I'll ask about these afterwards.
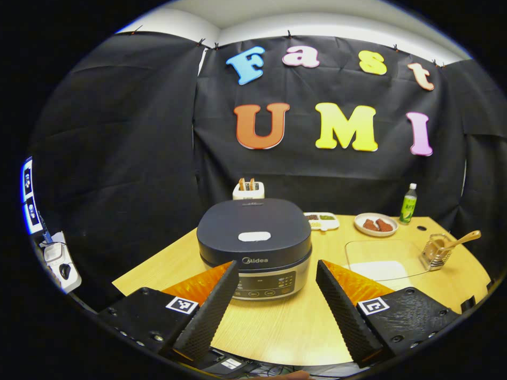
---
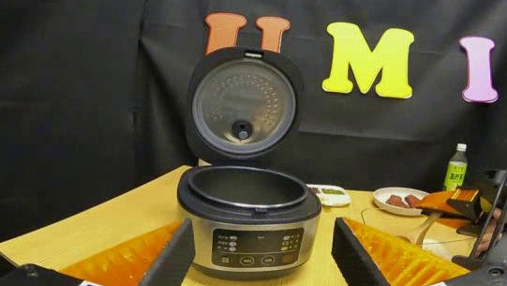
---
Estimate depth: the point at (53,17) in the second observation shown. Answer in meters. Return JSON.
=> {"value_m": 0.719}
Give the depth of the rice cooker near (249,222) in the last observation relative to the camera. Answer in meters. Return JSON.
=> {"value_m": 0.370}
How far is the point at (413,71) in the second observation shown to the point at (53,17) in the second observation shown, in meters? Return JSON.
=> {"value_m": 1.254}
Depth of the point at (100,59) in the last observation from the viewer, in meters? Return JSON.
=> {"value_m": 0.930}
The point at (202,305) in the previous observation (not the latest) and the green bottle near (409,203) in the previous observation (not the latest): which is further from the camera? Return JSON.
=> {"value": "green bottle near (409,203) in the previous observation (not the latest)"}
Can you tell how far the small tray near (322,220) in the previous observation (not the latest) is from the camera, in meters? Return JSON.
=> {"value_m": 0.668}
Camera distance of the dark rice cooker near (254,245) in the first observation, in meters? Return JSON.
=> {"value_m": 0.247}
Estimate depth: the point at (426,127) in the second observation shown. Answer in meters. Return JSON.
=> {"value_m": 0.924}
